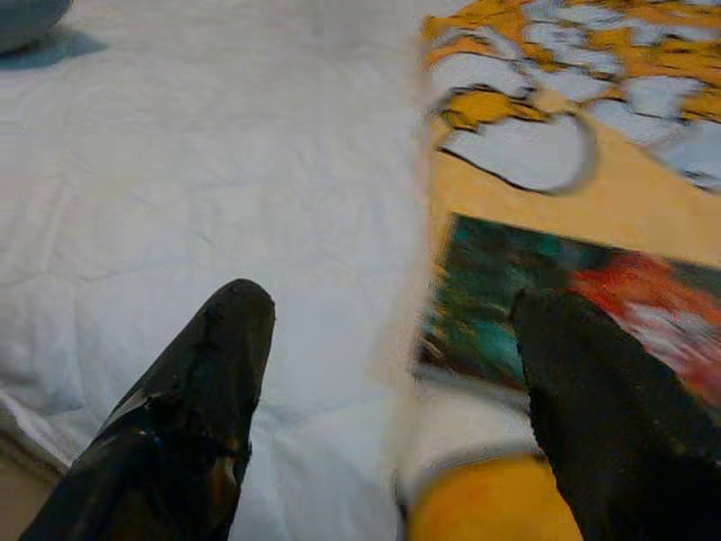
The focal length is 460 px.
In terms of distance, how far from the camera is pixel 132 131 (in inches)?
18.57

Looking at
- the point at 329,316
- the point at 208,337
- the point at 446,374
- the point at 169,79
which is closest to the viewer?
the point at 208,337

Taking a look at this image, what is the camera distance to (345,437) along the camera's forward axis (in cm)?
25.3

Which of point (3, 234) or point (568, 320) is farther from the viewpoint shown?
point (3, 234)

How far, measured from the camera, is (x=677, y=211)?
12.49 inches

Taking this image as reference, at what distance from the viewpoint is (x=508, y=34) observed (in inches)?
25.61

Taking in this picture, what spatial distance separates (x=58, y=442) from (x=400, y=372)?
227 mm

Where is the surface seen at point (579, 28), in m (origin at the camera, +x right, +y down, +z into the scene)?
(0.322, -0.350, 0.669)

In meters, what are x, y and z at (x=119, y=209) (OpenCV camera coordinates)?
(-0.203, -0.048, 0.382)

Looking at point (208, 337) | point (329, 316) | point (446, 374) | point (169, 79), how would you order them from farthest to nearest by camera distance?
1. point (169, 79)
2. point (329, 316)
3. point (446, 374)
4. point (208, 337)

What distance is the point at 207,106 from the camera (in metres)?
0.513

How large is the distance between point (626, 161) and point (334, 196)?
0.234 meters

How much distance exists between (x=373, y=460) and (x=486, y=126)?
0.295 meters

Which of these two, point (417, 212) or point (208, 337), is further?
point (417, 212)

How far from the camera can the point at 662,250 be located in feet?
0.954

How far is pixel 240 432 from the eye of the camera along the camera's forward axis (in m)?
0.075

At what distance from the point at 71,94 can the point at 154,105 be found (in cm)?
10.7

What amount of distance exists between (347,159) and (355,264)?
0.462 ft

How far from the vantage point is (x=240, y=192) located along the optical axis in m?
0.394

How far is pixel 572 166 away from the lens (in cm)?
35.3

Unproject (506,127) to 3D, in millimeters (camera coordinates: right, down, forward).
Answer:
(127, -121, 398)

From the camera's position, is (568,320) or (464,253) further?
(464,253)

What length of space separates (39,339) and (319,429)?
20.9 centimetres
